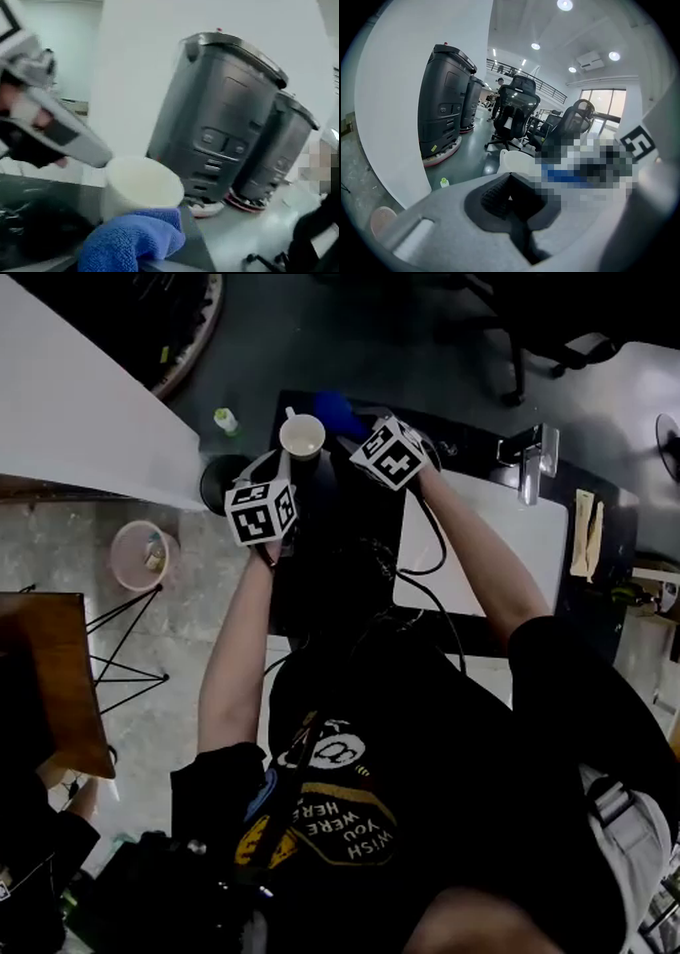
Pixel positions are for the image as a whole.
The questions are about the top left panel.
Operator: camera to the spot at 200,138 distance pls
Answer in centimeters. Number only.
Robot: 85.1
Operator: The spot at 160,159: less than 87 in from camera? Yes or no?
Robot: Yes.
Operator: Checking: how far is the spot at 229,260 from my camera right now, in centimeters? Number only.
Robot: 84.5
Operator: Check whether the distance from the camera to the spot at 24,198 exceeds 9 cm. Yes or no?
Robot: Yes.
